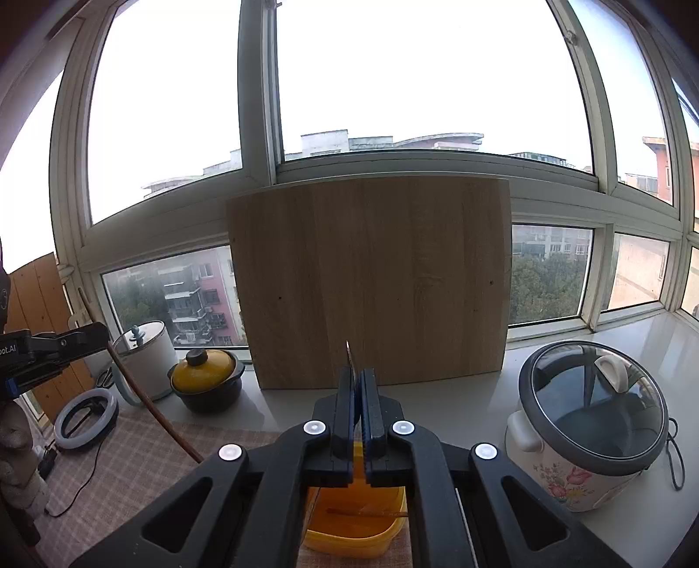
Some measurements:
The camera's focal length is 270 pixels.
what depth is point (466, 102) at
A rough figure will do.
Point (466, 102) lies at roughly 45 centimeters from the camera.

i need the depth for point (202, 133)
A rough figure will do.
From the look of it, point (202, 133) is 45 centimeters from the camera.

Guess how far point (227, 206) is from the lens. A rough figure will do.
Looking through the camera, point (227, 206) is about 46 centimeters away.

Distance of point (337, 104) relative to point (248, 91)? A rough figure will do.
The Euclidean distance from point (248, 91) to point (337, 104) measures 20 centimeters.

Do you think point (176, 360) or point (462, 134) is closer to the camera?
Of point (176, 360) and point (462, 134), the one in front from the camera's view is point (462, 134).

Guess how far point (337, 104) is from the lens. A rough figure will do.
From the viewpoint of this photo, point (337, 104) is 47 centimeters away.

